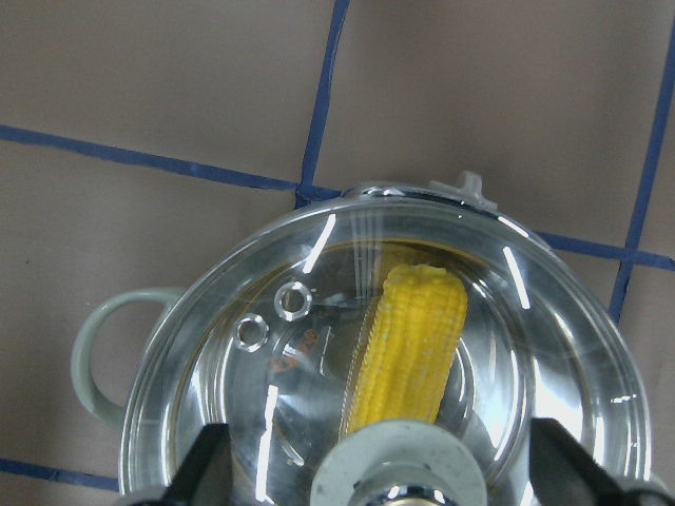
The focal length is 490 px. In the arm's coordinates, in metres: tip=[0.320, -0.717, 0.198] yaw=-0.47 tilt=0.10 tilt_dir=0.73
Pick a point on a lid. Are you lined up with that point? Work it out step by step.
Lid: pixel (265, 381)
Where the gripper would land: (352, 341)
Offset right in the image ~ -0.054 m
Offset up in the image ~ -0.019 m
Image right, in the arm's axes = (cos(yaw), sin(yaw)) = (cos(-0.47), sin(-0.47)) = (0.892, -0.453)
Image up, in the arm's axes = (-sin(yaw), cos(yaw)) = (0.453, 0.892)
Move = offset right * image right + offset up * image up = -0.054 * (0.892, -0.453) + (-0.019) * (0.453, 0.892) = (-0.057, 0.008) m
New position = tip + move = (0.320, -0.717) + (-0.057, 0.008) = (0.263, -0.709) m
Length of the move = sqrt((-0.057)**2 + 0.008**2) = 0.058 m
Lined up (within 0.02 m)? 0.058 >= 0.02, so no
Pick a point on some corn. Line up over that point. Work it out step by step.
Corn: pixel (417, 337)
Where the gripper would land: (352, 341)
Offset right in the image ~ 0.032 m
Offset up in the image ~ 0.012 m
Image right, in the arm's axes = (cos(yaw), sin(yaw)) = (cos(-0.47), sin(-0.47)) = (0.892, -0.453)
Image up, in the arm's axes = (-sin(yaw), cos(yaw)) = (0.453, 0.892)
Move = offset right * image right + offset up * image up = 0.032 * (0.892, -0.453) + 0.012 * (0.453, 0.892) = (0.034, -0.004) m
New position = tip + move = (0.320, -0.717) + (0.034, -0.004) = (0.354, -0.721) m
Length of the move = sqrt(0.034**2 + (-0.004)**2) = 0.034 m
Already lined up (within 0.02 m)? 0.034 >= 0.02, so no
